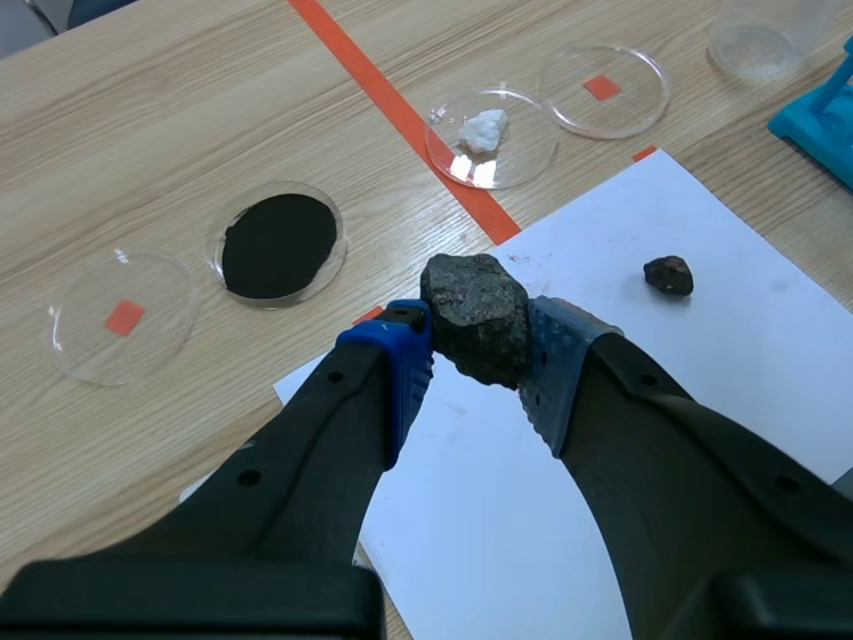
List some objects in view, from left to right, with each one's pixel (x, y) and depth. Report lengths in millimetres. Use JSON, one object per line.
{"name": "clear petri dish", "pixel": [131, 311], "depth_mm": 320}
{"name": "clear petri dish", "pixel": [276, 244], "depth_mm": 327}
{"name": "black powder", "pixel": [277, 247], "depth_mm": 327}
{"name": "white paper sheet", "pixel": [475, 531], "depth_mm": 257}
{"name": "white rock", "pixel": [483, 132], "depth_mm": 347}
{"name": "clear petri dish", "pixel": [529, 140], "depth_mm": 359}
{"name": "clear petri dish", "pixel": [596, 91], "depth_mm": 375}
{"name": "small dark brown rock", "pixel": [672, 275], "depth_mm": 293}
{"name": "clear plastic cup", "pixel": [757, 40], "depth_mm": 357}
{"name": "clear petri dish", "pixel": [760, 52], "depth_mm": 360}

